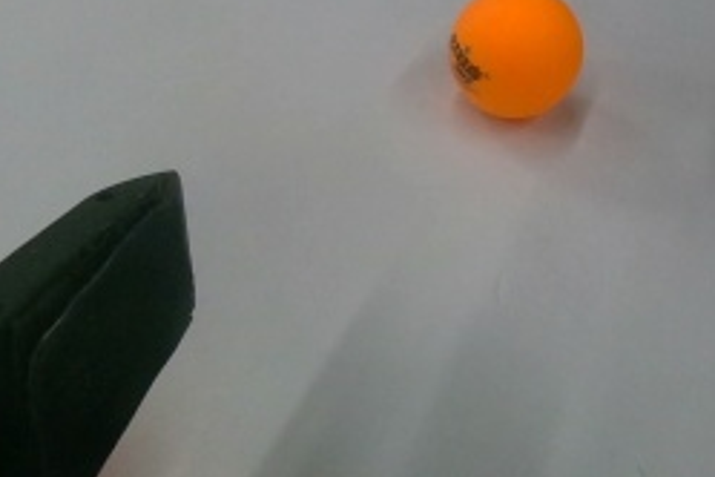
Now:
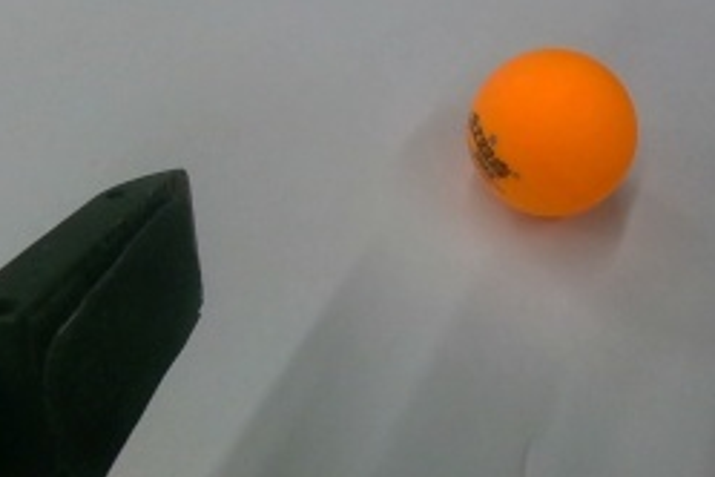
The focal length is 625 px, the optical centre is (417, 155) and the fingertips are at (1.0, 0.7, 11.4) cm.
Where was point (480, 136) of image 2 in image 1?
[458, 49]
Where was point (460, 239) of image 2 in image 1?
[447, 141]
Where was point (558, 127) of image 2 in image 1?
[518, 35]
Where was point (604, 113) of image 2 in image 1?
[557, 27]
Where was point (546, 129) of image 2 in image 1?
[508, 37]
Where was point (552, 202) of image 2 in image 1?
[518, 101]
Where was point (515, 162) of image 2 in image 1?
[485, 65]
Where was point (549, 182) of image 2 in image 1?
[514, 80]
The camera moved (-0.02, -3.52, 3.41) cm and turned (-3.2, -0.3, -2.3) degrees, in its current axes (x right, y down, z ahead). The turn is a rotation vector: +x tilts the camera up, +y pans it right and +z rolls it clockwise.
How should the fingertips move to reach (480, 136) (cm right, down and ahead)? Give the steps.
In image 1: (458, 49)
Lens distortion: small
Without the rotation = (458, 49) rotated by (3.2, 0.3, 2.3) degrees = (467, 14)
Parallax in y = 14 - 136 = -122 px
Pixels from centre = 14 - 155 = -141 px
Depth = (focal length * move down - pixels from centre * move ahead) / parallax = (625 * (-3.52) - (-141) * 3.41) / (-122) = (-2200 - (-480.81)) / (-122) = -1719.19 / (-122) = 14.1 cm
Right of the camera = (x - centre x) * depth / focal length = (480 - 417) * 14.1 / 625 = 1.4 cm
Down from the camera = (y - centre y) * depth / focal length = (136 - 155) * 14.1 / 625 = -0.4 cm
From the fingertips = (right, down, depth) - fingertips = (1.4, -0.4, 14.1) - (1.0, 0.7, 11.4) = (0.4, -1.1, 2.7) cm
Between the fingers? no
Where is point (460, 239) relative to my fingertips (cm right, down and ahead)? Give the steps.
In image 1: (447, 141)
Lens distortion: small
Without the rotation = (447, 141) rotated by (3.2, 0.3, 2.3) degrees = (452, 107)
Parallax in y = 107 - 239 = -132 px
Pixels from centre = 107 - 155 = -48 px
Depth = (focal length * move down - pixels from centre * move ahead) / parallax = (625 * (-3.52) - (-48) * 3.41) / (-132) = (-2200 - (-163.68)) / (-132) = -2036.32 / (-132) = 15.4 cm
Right of the camera = (x - centre x) * depth / focal length = (460 - 417) * 15.4 / 625 = 1.1 cm
Down from the camera = (y - centre y) * depth / focal length = (239 - 155) * 15.4 / 625 = 2.1 cm
From the fingertips = (right, down, depth) - fingertips = (1.1, 2.1, 15.4) - (1.0, 0.7, 11.4) = (0.1, 1.4, 4.0) cm
Between the fingers? no
